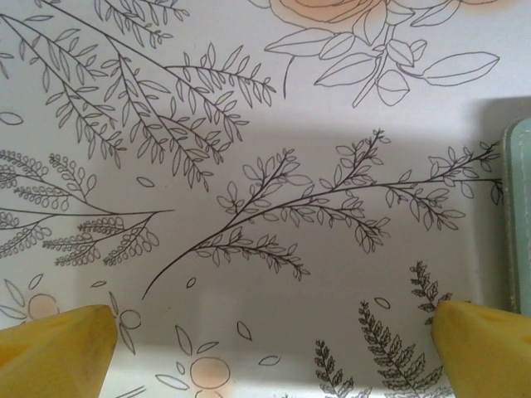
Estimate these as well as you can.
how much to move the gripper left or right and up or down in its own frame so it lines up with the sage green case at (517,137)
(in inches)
right 2.4 in, up 2.0 in
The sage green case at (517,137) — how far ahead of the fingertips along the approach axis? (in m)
approx. 0.011 m
